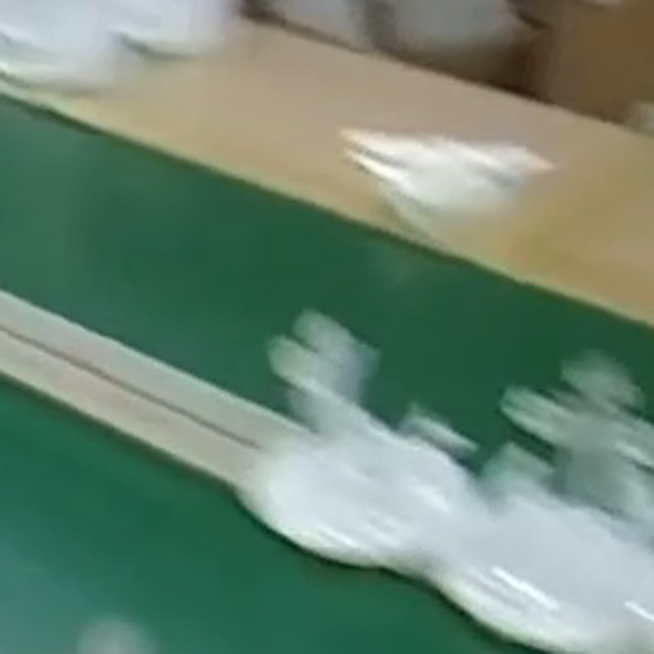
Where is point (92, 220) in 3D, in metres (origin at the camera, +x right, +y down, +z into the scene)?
(-0.246, -0.112, 1.602)

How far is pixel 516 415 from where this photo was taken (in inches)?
35.71

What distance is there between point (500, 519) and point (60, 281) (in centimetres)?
82.7

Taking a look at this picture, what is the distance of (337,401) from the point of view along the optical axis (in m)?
0.911

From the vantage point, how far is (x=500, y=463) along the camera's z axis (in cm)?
91.1

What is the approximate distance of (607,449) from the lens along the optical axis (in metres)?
0.887

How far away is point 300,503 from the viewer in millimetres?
916

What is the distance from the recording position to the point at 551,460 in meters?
0.898

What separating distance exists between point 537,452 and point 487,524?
53 millimetres

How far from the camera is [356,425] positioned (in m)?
0.906

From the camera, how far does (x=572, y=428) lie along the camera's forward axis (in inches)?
35.22

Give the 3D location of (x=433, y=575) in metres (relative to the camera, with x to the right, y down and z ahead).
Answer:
(0.061, 0.142, 0.875)

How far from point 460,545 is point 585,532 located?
0.248 feet

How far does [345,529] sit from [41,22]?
2.800 ft

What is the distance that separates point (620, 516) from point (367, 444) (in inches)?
5.87

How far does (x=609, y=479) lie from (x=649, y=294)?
1280 millimetres

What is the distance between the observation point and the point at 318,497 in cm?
91.0

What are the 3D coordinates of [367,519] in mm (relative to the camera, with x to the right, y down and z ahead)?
(23, 113, 898)
